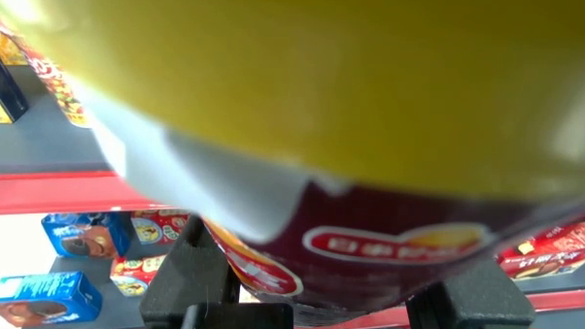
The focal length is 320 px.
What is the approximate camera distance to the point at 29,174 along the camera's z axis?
299 millimetres

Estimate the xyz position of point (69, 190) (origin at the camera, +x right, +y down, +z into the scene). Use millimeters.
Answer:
(-206, 24, 300)

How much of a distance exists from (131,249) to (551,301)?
35.73 inches

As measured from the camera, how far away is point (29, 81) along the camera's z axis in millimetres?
402

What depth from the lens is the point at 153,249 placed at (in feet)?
2.20

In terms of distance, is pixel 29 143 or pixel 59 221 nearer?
pixel 29 143

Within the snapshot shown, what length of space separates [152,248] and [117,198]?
0.41 m

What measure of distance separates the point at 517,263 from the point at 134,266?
0.75 m

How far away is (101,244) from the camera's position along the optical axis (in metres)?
0.62

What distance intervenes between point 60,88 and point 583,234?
0.93 metres

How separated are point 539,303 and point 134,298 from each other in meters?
0.84

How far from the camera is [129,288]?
0.58m

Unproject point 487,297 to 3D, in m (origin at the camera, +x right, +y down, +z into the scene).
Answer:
(0.042, 0.028, 0.069)

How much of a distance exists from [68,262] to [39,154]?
0.43m

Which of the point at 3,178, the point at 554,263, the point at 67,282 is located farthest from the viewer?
the point at 554,263

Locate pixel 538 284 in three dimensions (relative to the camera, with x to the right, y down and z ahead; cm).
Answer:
(55.6, 27.2, 73.1)

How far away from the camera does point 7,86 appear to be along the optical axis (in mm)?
332

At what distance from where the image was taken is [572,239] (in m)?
0.67

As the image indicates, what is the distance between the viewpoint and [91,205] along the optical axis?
0.30m

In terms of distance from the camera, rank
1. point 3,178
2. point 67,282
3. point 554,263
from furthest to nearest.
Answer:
point 554,263 → point 67,282 → point 3,178

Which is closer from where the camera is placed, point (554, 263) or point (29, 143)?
point (29, 143)

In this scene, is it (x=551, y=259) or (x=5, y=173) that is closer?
(x=5, y=173)

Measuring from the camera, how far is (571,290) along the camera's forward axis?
0.73 meters
